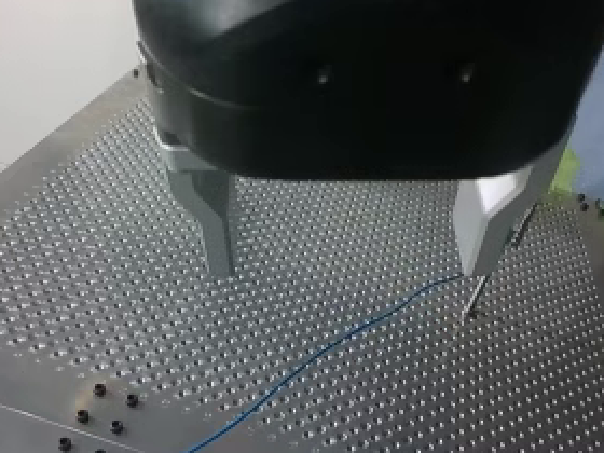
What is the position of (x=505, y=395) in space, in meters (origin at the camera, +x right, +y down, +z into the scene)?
(0.211, 0.176, 0.679)

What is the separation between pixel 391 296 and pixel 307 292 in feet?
0.339

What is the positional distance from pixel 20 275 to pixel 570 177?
870 millimetres

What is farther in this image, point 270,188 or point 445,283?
point 270,188

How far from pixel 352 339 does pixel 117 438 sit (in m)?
0.267

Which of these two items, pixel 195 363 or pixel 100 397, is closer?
pixel 100 397

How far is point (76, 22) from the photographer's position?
165.8 cm

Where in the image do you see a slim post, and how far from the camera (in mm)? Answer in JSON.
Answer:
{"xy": [477, 292], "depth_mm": 768}

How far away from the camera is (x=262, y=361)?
645 millimetres

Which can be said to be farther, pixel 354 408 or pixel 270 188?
pixel 270 188

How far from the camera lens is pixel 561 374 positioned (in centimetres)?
72.8

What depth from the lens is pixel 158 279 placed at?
0.710m

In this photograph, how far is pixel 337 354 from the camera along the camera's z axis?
26.61 inches

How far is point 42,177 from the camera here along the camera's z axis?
0.813 meters

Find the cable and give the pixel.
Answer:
(309, 361)

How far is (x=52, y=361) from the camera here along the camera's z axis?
0.590 metres

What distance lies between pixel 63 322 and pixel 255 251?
242 mm

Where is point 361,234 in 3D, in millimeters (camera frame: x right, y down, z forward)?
(79, 10, 866)

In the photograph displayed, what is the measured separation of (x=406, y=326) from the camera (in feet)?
2.413
